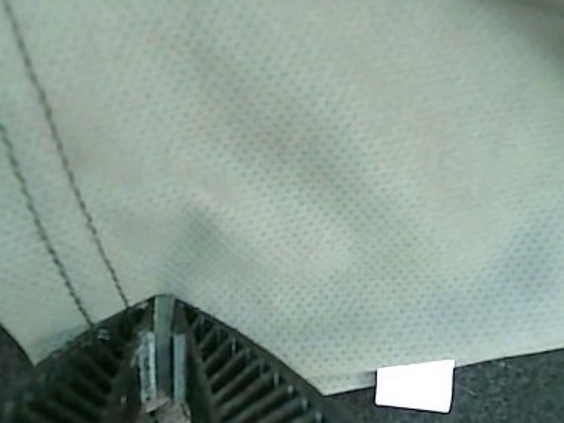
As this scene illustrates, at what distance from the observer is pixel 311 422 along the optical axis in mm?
105

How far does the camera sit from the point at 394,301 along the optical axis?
168 millimetres

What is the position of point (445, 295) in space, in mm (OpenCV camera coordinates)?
(41, 21, 169)

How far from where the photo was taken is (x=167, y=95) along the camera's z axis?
0.137 meters

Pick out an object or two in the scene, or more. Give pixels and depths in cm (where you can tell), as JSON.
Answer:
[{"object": "shirt", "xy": [323, 133], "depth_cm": 14.7}, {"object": "white tag", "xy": [416, 383]}]

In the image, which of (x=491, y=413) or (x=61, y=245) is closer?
(x=61, y=245)

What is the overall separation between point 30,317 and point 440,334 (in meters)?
0.097

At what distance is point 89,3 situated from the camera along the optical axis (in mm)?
129

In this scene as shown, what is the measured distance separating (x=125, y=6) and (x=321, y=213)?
0.209ft

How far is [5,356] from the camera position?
0.445 ft

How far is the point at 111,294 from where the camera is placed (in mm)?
142

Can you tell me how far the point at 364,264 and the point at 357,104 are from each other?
4.0 cm

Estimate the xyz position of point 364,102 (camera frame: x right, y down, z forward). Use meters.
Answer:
(0.019, -0.025, 0.151)

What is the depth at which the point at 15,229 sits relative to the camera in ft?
0.438

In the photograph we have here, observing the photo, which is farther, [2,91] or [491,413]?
[491,413]

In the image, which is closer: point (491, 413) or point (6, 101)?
point (6, 101)

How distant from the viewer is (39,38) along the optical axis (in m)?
0.127

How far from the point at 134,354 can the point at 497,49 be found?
11.0 cm
